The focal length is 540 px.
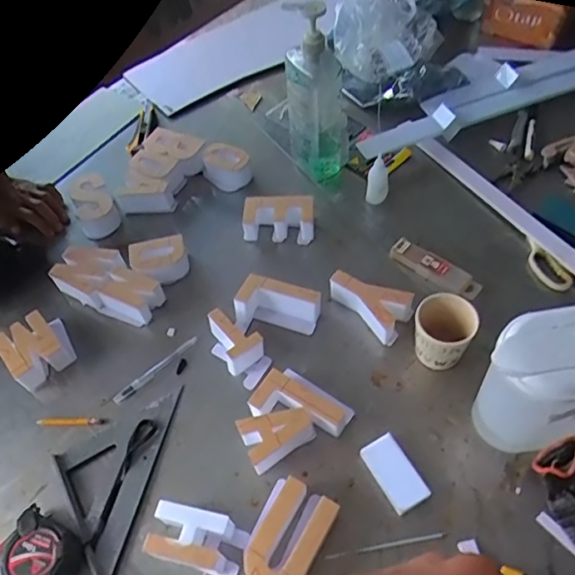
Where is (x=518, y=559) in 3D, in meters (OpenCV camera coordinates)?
(0.247, 0.291, 0.576)

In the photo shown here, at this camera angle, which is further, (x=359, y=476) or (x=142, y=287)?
(x=142, y=287)

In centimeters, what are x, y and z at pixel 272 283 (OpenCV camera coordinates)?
(-2.2, -0.6, 78.1)

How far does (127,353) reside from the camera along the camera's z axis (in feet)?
2.64

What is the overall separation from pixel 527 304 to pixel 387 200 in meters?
0.28

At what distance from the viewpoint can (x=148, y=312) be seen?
797 millimetres

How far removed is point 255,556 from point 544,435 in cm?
33.6

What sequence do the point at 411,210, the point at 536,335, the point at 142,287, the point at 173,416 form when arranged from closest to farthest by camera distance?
the point at 536,335 → the point at 173,416 → the point at 142,287 → the point at 411,210

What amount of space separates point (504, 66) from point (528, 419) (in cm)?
89.9

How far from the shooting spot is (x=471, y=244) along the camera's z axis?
83.1 centimetres

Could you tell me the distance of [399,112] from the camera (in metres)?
1.07

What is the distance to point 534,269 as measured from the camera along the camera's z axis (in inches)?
32.18

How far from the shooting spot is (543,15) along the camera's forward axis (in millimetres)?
1175

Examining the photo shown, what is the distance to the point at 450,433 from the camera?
67.5 centimetres

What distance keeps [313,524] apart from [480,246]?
19.22 inches

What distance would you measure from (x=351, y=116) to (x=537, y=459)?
2.432 feet

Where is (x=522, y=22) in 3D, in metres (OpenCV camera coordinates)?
(0.560, -0.629, 1.271)

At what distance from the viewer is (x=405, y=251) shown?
2.748 ft

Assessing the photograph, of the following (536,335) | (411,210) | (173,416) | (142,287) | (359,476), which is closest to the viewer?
(536,335)

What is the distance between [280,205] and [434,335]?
14.10 inches

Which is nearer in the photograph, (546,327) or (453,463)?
(546,327)

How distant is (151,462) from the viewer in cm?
68.3
